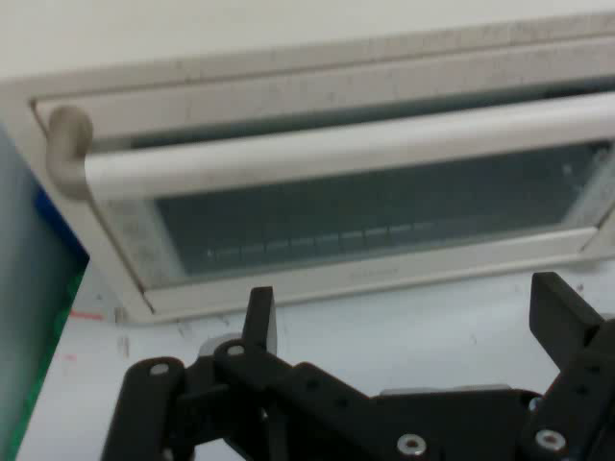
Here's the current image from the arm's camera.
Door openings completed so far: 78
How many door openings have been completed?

So far, 78 door openings have been completed.

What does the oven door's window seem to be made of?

Glass

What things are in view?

A toaster oven, a white surface, black gripper fingers

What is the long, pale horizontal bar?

It is the handle on the front of a toaster oven.

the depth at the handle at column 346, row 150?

Looks like 0.299m.

